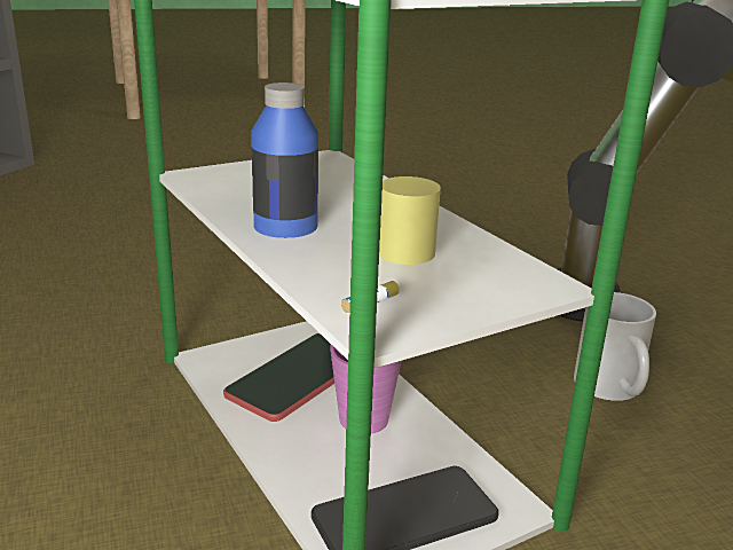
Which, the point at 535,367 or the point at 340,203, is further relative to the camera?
the point at 535,367

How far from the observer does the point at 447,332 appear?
1.630ft

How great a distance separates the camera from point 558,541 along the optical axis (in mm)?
628

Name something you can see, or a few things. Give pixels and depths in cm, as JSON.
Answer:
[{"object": "phone", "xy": [285, 380], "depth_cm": 79.5}, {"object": "bottle", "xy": [284, 164], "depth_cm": 60.0}, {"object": "cylinder", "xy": [409, 220], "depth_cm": 57.4}]

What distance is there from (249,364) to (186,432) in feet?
0.391

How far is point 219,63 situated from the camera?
2.366 m

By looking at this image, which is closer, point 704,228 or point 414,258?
point 414,258

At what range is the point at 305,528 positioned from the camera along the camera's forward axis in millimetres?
621

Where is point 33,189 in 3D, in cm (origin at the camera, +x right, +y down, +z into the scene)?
(-55.5, -14.2, 131.8)

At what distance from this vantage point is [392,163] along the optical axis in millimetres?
1523

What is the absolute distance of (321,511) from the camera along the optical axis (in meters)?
0.627

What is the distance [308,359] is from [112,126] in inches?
41.81

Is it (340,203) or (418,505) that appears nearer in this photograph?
(418,505)

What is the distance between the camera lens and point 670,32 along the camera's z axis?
0.739 m

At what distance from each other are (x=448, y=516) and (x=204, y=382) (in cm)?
30.1

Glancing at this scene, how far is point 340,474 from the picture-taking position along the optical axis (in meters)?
0.680

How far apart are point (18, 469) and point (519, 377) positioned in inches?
19.49

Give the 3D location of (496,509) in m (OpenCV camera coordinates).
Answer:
(0.105, 0.189, 0.637)
